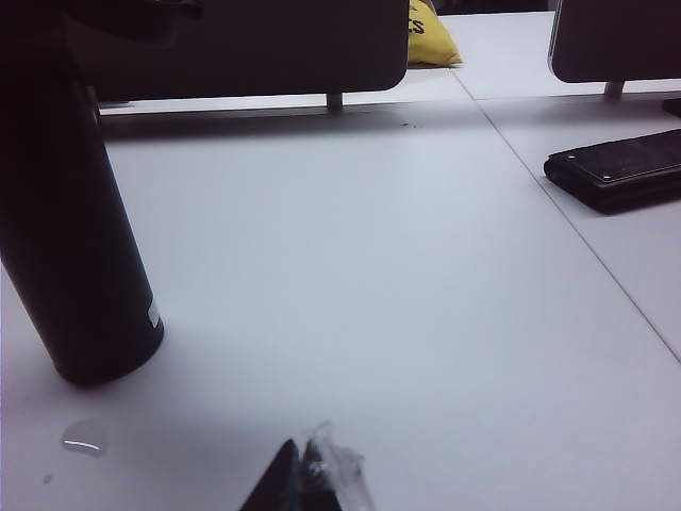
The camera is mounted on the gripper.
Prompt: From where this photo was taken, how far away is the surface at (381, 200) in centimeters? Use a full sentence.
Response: From where the picture was taken, the surface at (381, 200) is about 45.9 cm away.

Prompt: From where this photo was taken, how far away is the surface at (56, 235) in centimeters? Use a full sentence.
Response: From where the picture was taken, the surface at (56, 235) is about 23.2 cm away.

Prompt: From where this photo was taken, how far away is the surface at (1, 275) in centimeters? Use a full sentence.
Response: From where the picture was taken, the surface at (1, 275) is about 37.8 cm away.

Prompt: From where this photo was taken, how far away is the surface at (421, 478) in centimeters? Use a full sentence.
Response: From where the picture was taken, the surface at (421, 478) is about 22.7 cm away.

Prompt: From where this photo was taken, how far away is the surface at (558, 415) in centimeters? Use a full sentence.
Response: From where the picture was taken, the surface at (558, 415) is about 25.3 cm away.

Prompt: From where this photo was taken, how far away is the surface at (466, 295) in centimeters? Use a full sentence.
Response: From where the picture was taken, the surface at (466, 295) is about 33.7 cm away.

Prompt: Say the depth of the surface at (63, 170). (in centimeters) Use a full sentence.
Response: The surface at (63, 170) has a depth from the camera of 21.9 cm.

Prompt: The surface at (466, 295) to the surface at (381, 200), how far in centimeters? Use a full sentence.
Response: The actual distance between the surface at (466, 295) and the surface at (381, 200) is close to 15.4 cm.

